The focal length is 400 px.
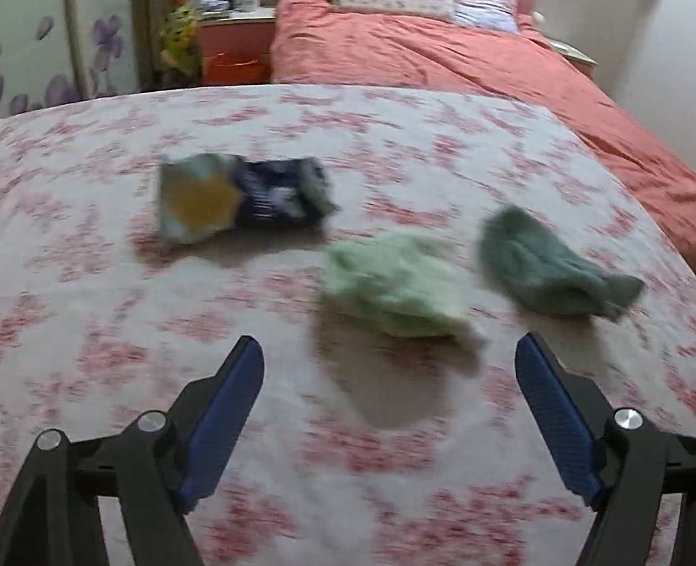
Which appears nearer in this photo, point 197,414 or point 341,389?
point 197,414

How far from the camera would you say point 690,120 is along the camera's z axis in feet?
5.84

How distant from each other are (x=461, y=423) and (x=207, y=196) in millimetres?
179

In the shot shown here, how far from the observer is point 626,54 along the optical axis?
85.04 inches

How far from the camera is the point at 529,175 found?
1.021ft

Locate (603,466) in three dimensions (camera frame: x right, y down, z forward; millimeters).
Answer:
(50, 39, 62)

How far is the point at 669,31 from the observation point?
1.69 meters

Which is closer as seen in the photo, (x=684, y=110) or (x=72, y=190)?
(x=72, y=190)

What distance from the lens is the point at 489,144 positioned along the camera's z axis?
0.34 meters

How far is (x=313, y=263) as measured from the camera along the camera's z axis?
0.743 ft

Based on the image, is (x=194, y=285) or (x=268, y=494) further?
(x=194, y=285)

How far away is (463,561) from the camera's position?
127 mm

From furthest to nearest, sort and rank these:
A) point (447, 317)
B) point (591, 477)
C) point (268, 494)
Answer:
1. point (447, 317)
2. point (268, 494)
3. point (591, 477)

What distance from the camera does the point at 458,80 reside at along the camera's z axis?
45.16 inches

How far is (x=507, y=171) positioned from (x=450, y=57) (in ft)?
4.28

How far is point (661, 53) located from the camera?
1.84 meters

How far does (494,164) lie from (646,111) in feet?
9.90

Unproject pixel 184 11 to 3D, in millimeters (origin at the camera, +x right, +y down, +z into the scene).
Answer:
(-914, -1378, 1600)

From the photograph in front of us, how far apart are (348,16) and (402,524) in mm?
1954

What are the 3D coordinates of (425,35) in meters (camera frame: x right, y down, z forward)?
(0.323, -1.098, 1.493)

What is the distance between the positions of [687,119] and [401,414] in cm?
303.8

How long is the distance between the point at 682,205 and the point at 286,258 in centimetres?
111.7

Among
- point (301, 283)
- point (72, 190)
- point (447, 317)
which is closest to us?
point (447, 317)
